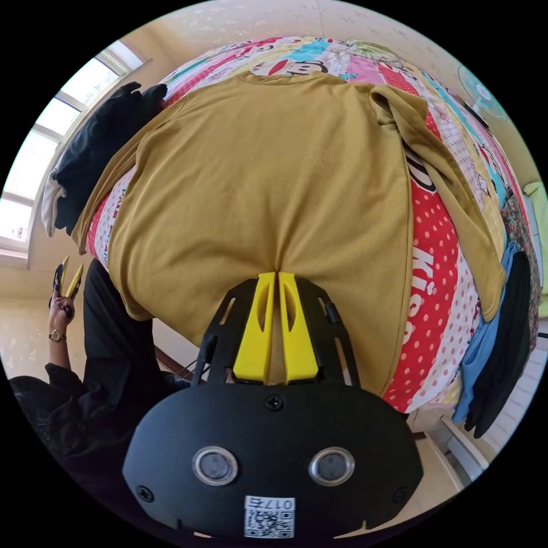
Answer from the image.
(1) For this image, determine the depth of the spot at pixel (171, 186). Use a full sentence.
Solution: From the lens, the spot at pixel (171, 186) is about 163 millimeters away.
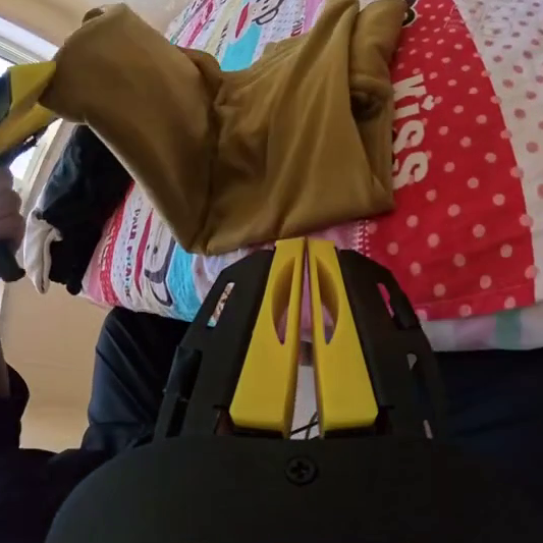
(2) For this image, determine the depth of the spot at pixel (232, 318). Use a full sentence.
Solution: From the lens, the spot at pixel (232, 318) is about 85 millimeters away.
